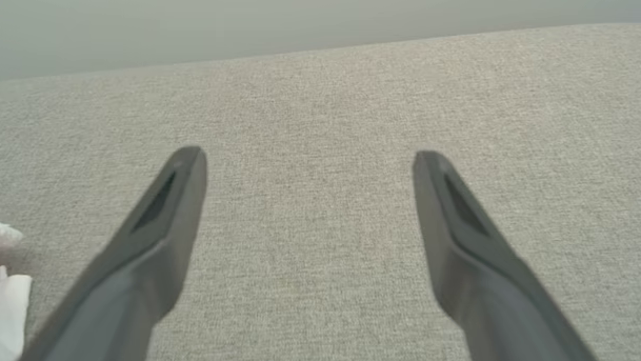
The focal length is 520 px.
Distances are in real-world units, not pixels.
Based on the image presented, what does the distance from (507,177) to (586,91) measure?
0.373 feet

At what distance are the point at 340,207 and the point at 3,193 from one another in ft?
0.682

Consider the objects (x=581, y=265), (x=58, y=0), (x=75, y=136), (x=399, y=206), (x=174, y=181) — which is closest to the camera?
(x=174, y=181)

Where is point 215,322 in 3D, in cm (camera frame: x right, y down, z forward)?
(-4.8, 6.4, 24.2)

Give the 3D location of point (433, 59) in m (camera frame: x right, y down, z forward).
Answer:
(0.090, -0.097, 0.411)

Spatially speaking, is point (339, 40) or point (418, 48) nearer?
point (418, 48)

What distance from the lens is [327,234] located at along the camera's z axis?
27.4 cm

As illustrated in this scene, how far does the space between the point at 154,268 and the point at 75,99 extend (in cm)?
36.6

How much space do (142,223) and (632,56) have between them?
41.8 centimetres

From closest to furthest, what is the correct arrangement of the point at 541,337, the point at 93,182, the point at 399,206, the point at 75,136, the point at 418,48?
the point at 541,337 < the point at 399,206 < the point at 93,182 < the point at 75,136 < the point at 418,48

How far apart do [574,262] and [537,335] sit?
20.5 centimetres

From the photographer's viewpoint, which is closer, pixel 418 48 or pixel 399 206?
pixel 399 206

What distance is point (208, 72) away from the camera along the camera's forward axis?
421 millimetres

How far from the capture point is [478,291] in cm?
8.1

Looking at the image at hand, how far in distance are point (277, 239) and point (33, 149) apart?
0.637ft

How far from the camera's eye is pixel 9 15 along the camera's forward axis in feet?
2.051

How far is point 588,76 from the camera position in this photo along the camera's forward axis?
37.3 centimetres

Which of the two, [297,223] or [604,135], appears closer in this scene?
[297,223]

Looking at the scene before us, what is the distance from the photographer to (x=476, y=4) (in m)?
0.614

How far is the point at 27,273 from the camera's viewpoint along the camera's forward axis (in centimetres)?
26.6

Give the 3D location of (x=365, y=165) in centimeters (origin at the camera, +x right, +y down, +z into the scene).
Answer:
(2.7, -0.9, 30.9)

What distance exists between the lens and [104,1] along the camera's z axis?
0.611 metres

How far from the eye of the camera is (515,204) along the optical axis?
0.282 m
